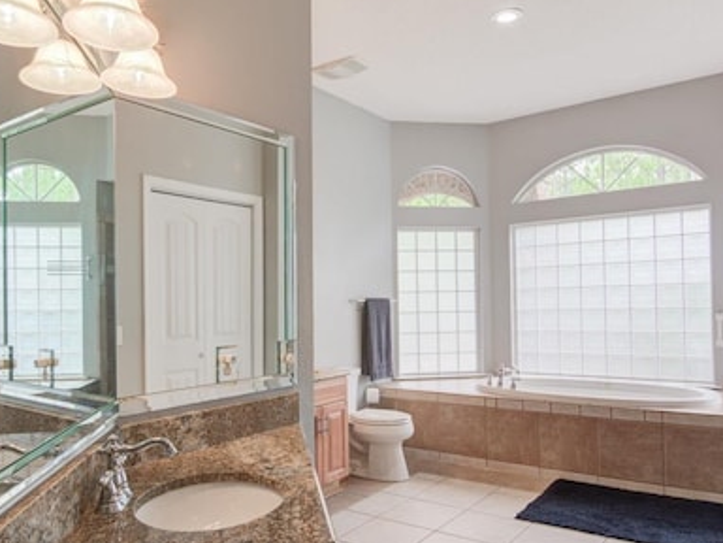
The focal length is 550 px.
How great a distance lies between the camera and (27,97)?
45.6 inches

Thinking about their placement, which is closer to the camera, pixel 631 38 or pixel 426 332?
pixel 631 38

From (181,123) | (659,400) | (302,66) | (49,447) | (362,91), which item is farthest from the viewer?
(362,91)

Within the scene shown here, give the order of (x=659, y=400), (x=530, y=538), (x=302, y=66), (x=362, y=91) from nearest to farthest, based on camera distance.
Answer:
(x=302, y=66) < (x=530, y=538) < (x=659, y=400) < (x=362, y=91)

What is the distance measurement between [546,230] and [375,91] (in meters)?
1.99

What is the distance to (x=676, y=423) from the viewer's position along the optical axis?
3.54m

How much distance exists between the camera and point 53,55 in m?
1.31

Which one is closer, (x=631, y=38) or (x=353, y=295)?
(x=631, y=38)

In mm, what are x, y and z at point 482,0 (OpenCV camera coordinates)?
(698, -1543, 3210)

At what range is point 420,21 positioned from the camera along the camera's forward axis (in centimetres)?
344

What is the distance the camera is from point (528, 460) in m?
4.02

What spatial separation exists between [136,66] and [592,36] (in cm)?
310

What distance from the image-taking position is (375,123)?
501cm

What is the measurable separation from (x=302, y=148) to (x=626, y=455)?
10.0 feet

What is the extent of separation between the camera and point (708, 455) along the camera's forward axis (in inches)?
135

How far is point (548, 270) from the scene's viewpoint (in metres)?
5.02

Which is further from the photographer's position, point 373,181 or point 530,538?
point 373,181

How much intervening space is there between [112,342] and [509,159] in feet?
14.4

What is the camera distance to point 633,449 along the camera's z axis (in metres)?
3.67

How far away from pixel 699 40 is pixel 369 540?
3810 mm

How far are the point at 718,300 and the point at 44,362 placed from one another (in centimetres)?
459

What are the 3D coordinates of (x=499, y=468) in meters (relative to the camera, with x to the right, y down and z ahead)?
(1.06, 1.51, 4.12)

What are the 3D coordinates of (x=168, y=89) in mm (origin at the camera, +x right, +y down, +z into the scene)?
(-600, -563, 1737)
